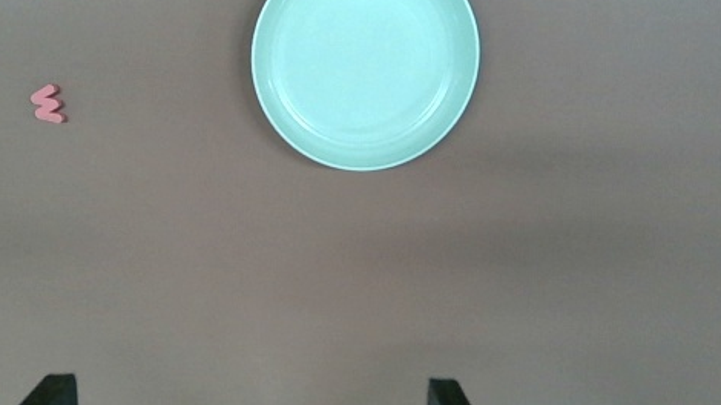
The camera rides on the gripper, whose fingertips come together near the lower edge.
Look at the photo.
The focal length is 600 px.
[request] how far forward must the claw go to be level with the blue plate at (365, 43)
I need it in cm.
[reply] 38.7 centimeters
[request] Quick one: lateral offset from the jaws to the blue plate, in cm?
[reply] 7.6 centimeters right
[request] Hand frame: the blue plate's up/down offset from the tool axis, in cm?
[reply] 13.4 centimeters up
